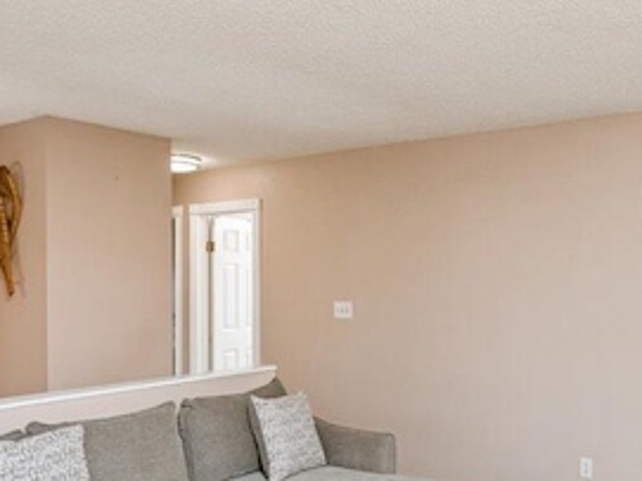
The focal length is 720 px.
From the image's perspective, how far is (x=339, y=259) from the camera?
17.9ft

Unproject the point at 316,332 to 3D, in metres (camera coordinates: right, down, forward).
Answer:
(-0.02, 0.71, 5.57)

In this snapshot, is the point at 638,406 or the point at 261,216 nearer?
the point at 638,406

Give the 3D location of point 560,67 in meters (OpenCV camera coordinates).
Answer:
(1.10, -0.79, 3.29)

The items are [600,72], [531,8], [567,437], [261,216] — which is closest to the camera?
[531,8]

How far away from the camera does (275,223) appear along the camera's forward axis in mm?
5914

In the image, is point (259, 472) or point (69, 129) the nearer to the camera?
point (259, 472)

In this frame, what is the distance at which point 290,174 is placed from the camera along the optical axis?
5848 mm

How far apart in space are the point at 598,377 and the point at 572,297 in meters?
0.51

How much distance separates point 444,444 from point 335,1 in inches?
124

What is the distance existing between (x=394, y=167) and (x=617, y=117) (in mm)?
1627

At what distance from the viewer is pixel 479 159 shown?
4.73m

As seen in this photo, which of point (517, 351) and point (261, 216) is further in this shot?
point (261, 216)

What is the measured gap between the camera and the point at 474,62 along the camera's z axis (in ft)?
10.8

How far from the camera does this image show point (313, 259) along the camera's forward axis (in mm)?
5634

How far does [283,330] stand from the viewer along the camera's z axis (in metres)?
5.80

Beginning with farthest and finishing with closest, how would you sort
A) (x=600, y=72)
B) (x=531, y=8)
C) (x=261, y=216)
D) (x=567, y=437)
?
(x=261, y=216) > (x=567, y=437) > (x=600, y=72) > (x=531, y=8)

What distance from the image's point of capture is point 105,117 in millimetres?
4679

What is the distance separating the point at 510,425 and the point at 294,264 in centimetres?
216

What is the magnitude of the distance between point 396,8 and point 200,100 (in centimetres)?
174

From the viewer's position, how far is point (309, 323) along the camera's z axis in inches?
222

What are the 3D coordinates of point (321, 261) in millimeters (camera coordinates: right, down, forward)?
(24, 173, 5583)

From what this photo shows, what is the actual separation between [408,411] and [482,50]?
272cm
